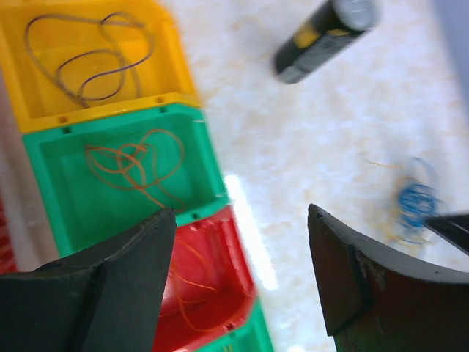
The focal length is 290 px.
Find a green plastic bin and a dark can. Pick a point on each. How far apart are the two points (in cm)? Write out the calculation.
Green plastic bin: at (89, 212), depth ≈ 32.3 cm
Dark can: at (339, 21), depth ≈ 29.7 cm
Difference across the image ≈ 34.2 cm
Depth difference = 32.3 - 29.7 = 2.6 cm
Total distance = sqrt(difference across the image^2 + depth difference^2) = sqrt(34.2^2 + 2.6^2) = 34.3 cm
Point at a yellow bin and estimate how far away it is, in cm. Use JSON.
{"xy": [67, 50], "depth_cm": 31.5}
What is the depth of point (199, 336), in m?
0.285
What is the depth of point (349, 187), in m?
0.461
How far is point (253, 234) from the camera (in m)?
0.397
